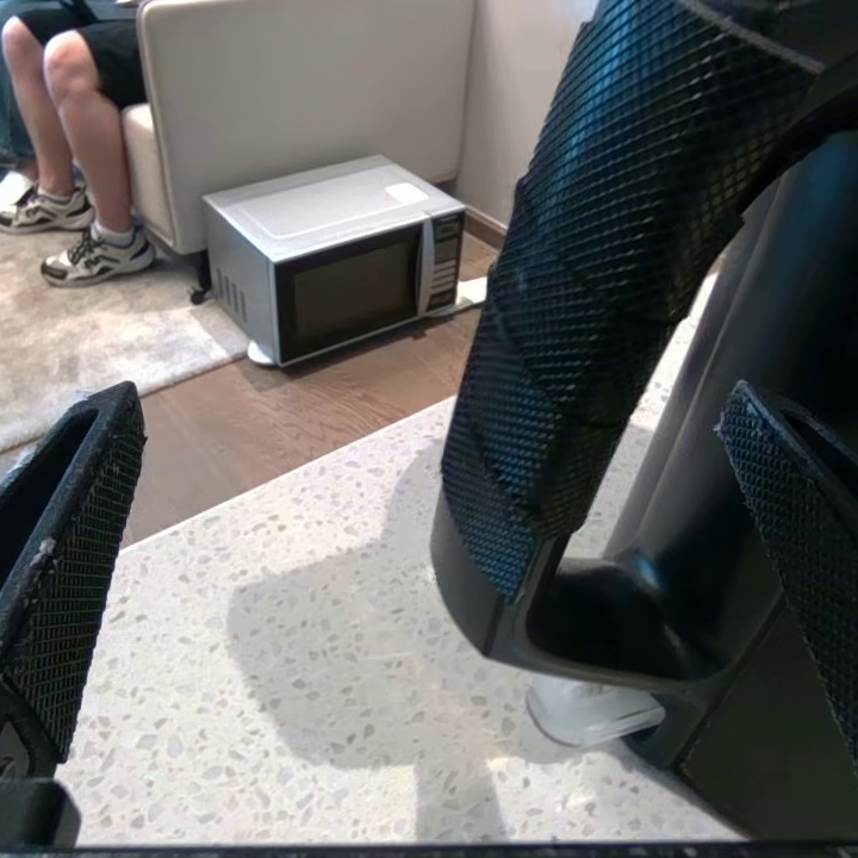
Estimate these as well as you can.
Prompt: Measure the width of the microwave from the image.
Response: Around 1.9 ft across.

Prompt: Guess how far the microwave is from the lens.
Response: I'd say 5.0 ft.

